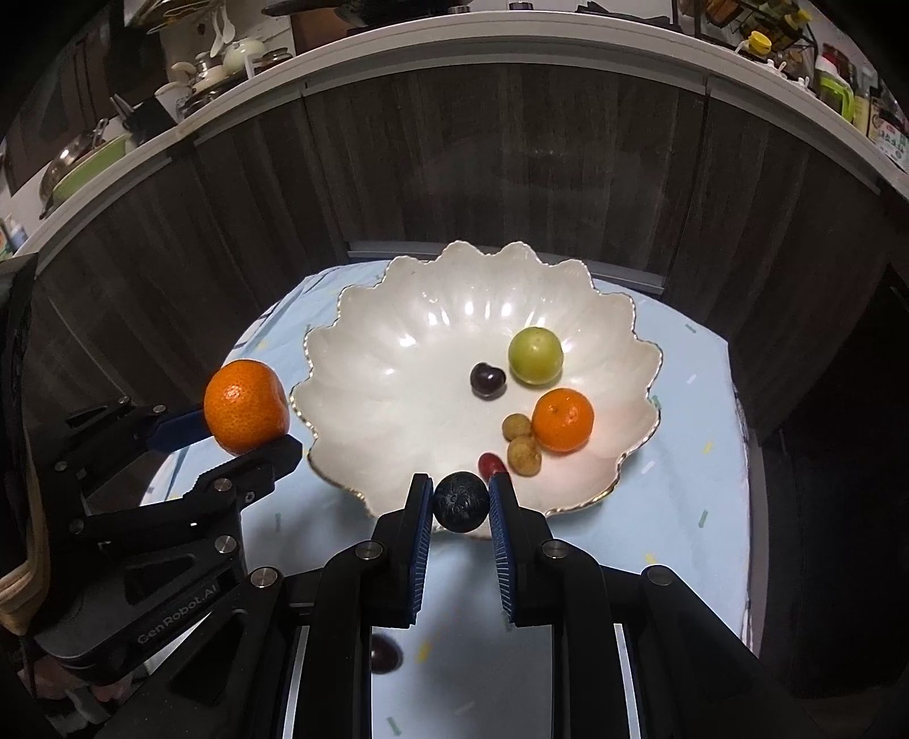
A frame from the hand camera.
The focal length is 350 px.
Please provide the camera-relative position of the dark cherry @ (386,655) as an (x, y, z) triple in centimetres, using the convention x forward, y left, z up.
17.2, 4.6, -16.7

Assuming the axes x forward, y left, z up, what is the location of the small mandarin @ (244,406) in centimetres relative to the camera?
12.2, 8.6, -0.6

